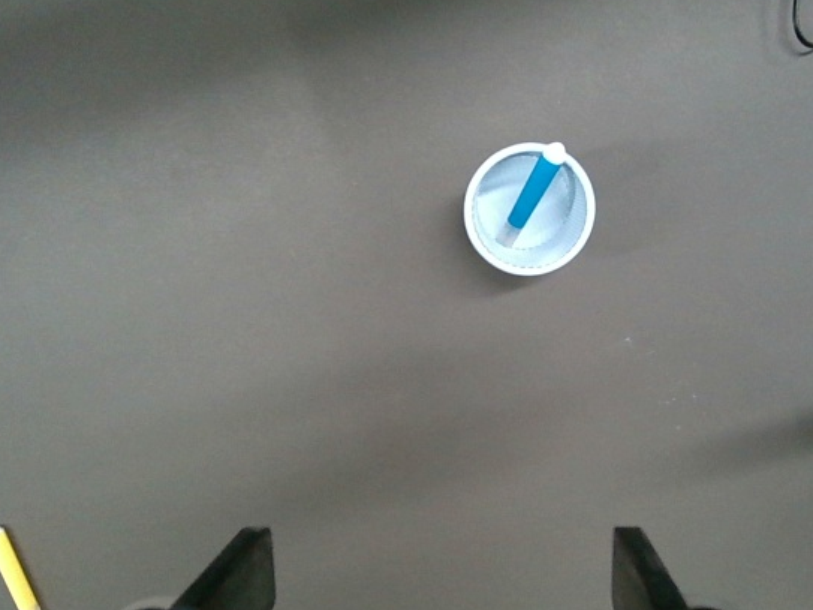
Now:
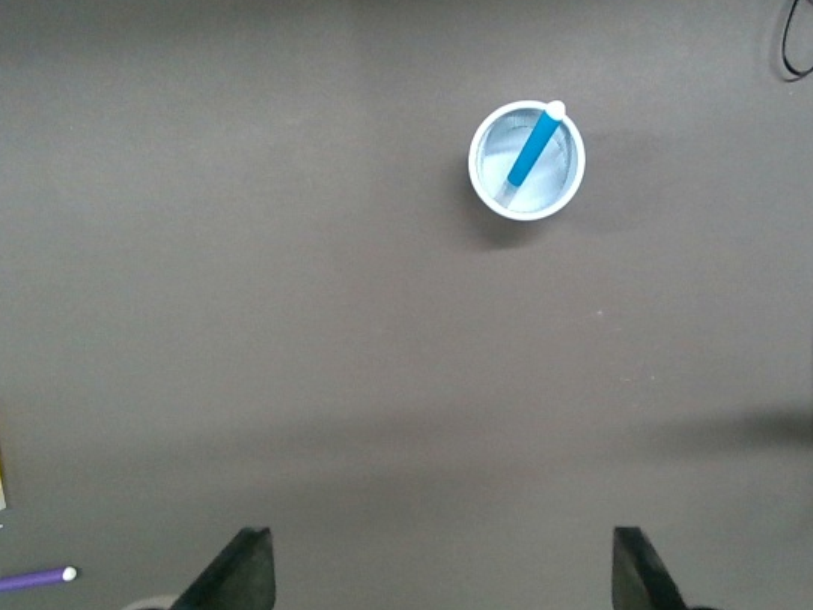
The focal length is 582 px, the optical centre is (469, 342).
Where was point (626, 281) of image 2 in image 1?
[651, 301]
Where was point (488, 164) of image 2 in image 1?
[483, 204]
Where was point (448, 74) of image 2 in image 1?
[422, 111]
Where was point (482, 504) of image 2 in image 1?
[533, 550]
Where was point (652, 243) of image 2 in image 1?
[674, 257]
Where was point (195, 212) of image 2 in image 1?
[177, 305]
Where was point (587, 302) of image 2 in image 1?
[613, 330]
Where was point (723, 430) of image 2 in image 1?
[776, 438]
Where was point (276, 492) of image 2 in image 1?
[318, 571]
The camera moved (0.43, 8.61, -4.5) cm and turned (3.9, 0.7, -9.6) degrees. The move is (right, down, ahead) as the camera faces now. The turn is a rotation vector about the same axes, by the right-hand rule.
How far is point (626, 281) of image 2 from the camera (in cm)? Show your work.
Match in image 1: (651, 301)
Lens distortion: small
With the camera's turn undone = (651, 301) rotated by (-3.9, -0.7, 9.6) degrees = (644, 371)
Shift in y = 371 - 281 = 90 px
Pixels from centre = 371 - 342 = 29 px
Depth = (focal length · move down - pixels from centre · move ahead) / shift = (582 · 8.61 - 29 · (-4.5)) / 90 = (5011.02 - (-130.5)) / 90 = 5141.52 / 90 = 57.1 cm
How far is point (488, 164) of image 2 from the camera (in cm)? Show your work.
Match in image 1: (483, 204)
Lens distortion: small
With the camera's turn undone = (483, 204) rotated by (-3.9, -0.7, 9.6) degrees = (495, 249)
Shift in y = 249 - 164 = 85 px
Pixels from centre = 249 - 342 = -93 px
Depth = (focal length · move down - pixels from centre · move ahead) / shift = (582 · 8.61 - (-93) · (-4.5)) / 85 = (5011.02 - 418.5) / 85 = 4592.52 / 85 = 54.0 cm
